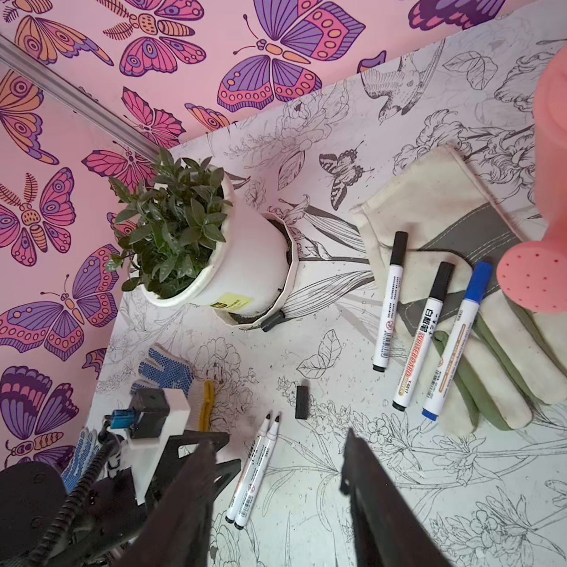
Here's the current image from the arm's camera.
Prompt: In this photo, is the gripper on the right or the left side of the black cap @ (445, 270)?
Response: Left.

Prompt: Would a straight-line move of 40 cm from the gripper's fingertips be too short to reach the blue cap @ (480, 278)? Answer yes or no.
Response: No.

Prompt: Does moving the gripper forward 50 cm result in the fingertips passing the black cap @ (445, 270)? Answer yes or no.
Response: Yes.

